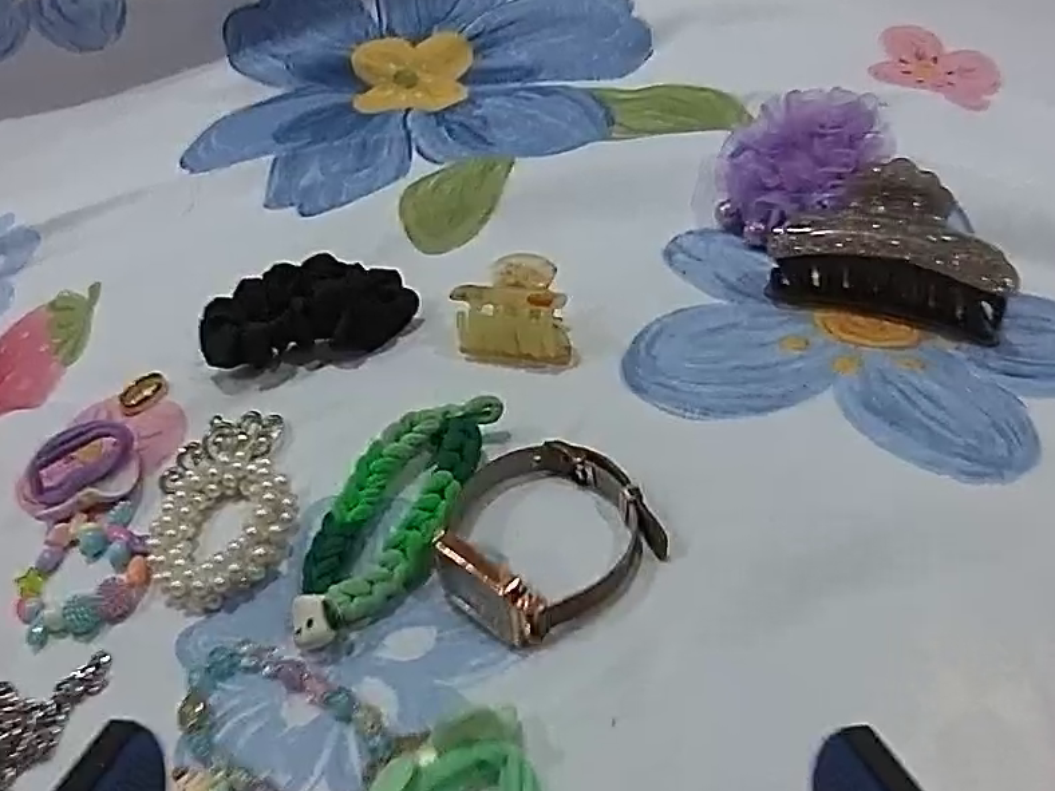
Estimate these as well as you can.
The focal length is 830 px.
Suppose each object is pasted where the other one was. Is the watch now to the left or right of the purple pom-pom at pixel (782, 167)?
=> Right.
With the camera turned upside down around its lens axis, which side of the watch would the purple pom-pom be on, right or left?
=> Left.
